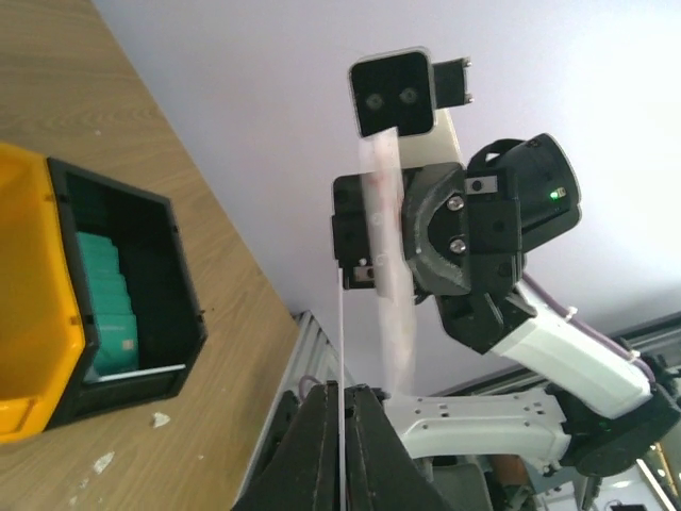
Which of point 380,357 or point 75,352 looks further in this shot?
point 380,357

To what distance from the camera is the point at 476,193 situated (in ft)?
0.743

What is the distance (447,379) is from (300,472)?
793 mm

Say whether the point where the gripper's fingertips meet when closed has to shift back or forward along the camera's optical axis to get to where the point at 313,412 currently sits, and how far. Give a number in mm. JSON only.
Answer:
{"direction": "back", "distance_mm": 18}

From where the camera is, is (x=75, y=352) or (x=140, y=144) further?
(x=140, y=144)

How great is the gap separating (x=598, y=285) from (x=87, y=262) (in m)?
0.734

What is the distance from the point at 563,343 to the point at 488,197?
20.2 cm

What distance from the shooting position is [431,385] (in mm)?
806

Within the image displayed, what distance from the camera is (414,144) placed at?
0.227 m

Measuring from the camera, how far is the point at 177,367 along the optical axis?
13.86 inches

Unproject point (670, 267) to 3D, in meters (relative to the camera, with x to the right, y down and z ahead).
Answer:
(0.535, 0.013, 0.665)

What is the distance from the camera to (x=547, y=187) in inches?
10.74

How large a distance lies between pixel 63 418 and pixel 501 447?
0.403 m

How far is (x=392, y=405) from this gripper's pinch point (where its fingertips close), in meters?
0.404

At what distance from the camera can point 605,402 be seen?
15.60 inches

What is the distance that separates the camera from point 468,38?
564 millimetres

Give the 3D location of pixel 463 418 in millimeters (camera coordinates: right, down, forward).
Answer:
(134, 171, 448)

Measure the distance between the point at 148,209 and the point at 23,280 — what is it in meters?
0.138

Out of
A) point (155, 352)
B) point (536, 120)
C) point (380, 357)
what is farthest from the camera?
point (380, 357)

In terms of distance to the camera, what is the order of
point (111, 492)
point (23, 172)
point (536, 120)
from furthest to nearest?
point (536, 120) → point (111, 492) → point (23, 172)

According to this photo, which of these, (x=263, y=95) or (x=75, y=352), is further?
(x=263, y=95)

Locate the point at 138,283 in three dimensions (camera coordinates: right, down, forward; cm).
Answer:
(-18.7, 2.2, 38.9)

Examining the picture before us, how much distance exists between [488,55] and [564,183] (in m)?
0.383

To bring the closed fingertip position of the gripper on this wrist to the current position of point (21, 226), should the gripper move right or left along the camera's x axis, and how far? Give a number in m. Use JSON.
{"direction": "left", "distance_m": 0.211}

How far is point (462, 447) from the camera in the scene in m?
0.444

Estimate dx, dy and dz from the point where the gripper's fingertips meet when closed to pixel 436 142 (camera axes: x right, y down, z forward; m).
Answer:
(0.052, -0.098, 0.131)

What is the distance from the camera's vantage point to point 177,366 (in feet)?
1.156
